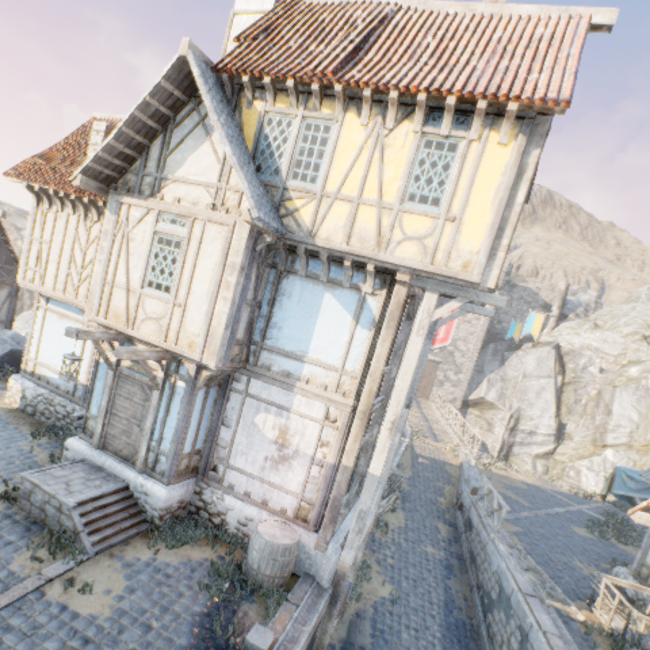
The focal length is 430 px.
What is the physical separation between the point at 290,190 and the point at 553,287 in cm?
4197

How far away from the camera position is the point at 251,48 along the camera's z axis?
982cm

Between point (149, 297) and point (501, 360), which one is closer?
point (149, 297)

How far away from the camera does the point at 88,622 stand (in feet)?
20.6

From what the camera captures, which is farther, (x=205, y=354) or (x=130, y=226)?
(x=130, y=226)

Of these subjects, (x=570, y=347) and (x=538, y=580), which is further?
(x=570, y=347)

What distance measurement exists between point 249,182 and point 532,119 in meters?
5.05

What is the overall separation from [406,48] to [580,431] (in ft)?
121

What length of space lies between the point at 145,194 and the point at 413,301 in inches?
270

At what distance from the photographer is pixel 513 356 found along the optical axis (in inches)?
1704

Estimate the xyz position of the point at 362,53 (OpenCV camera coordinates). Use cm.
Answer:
(74, -557, 966)

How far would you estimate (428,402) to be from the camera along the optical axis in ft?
135

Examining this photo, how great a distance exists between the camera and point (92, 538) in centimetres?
791

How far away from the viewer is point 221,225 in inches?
357

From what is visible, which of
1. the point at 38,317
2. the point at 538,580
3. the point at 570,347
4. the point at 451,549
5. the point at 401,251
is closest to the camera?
the point at 401,251

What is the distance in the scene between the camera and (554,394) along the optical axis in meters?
39.6

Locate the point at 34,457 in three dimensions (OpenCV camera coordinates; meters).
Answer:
(-7.68, 3.50, 10.75)

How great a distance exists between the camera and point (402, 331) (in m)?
11.5

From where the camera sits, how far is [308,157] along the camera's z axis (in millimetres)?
9164

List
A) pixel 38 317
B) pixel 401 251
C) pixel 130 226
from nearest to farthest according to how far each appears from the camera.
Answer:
pixel 401 251 < pixel 130 226 < pixel 38 317

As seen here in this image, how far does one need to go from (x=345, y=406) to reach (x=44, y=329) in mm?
10487

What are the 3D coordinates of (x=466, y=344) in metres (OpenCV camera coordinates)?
(13.46, 2.08, 42.34)

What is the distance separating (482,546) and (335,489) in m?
8.70
